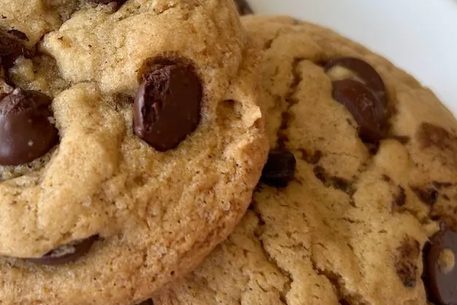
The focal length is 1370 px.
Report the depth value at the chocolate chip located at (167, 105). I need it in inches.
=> The picture puts the chocolate chip located at (167, 105) at a depth of 7.9 inches.
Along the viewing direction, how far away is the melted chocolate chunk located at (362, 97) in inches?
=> The picture puts the melted chocolate chunk located at (362, 97) at a depth of 8.8 inches.
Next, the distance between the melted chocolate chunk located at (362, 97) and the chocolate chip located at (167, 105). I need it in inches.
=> The melted chocolate chunk located at (362, 97) and the chocolate chip located at (167, 105) are 1.6 inches apart.
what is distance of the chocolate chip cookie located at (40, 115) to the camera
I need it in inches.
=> In camera coordinates, the chocolate chip cookie located at (40, 115) has a depth of 7.9 inches.
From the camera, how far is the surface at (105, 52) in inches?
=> The surface at (105, 52) has a depth from the camera of 8.2 inches.
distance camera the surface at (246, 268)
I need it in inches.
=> Along the camera's viewing axis, the surface at (246, 268) is 8.1 inches out.
